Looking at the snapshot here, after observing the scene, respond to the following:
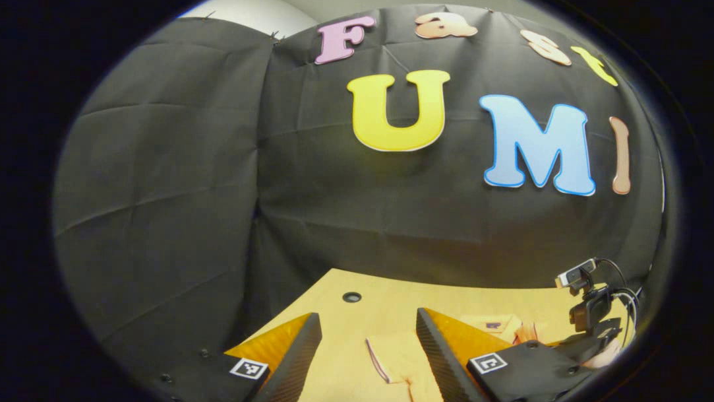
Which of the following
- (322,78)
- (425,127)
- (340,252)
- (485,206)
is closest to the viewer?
(485,206)

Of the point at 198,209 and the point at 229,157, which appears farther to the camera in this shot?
the point at 229,157

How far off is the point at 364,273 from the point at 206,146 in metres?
0.910

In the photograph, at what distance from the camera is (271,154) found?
91.6cm

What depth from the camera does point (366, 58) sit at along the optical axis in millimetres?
776

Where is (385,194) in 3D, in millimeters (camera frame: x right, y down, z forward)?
(91, -25, 675)

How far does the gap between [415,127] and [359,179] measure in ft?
0.915

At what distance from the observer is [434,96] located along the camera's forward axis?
0.620 m

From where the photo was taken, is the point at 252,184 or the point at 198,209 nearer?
the point at 198,209

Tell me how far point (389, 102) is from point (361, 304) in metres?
0.784

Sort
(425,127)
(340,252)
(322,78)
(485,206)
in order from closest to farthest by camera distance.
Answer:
(485,206) < (425,127) < (340,252) < (322,78)

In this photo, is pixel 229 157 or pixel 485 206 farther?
pixel 229 157

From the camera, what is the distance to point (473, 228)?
0.564 meters

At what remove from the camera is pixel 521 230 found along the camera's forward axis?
497 millimetres

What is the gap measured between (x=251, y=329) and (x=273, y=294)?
0.886ft

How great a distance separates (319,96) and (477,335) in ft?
3.369

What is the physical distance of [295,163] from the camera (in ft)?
2.770

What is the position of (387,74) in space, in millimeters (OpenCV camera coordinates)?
(119, -591, 715)

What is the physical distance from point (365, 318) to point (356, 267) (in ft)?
0.901

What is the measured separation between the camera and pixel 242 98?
90.8 centimetres

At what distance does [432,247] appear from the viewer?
62.0 cm

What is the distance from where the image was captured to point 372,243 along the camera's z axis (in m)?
0.699

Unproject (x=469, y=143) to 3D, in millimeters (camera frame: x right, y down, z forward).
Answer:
(341, -208, 564)
